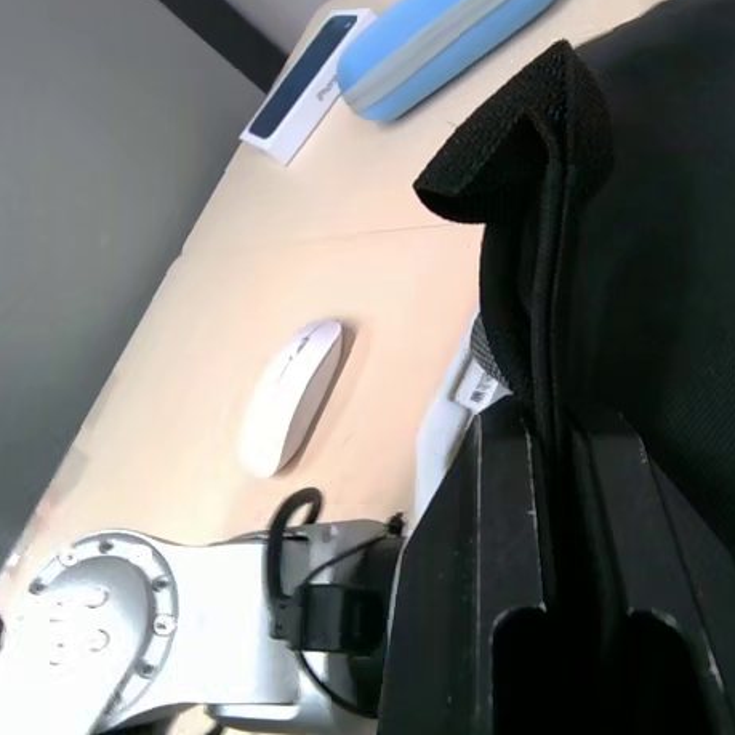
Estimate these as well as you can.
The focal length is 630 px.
The actual length of the mouse is close to 0.103 m.
Looking through the camera, the mouse is about 0.379 m away.
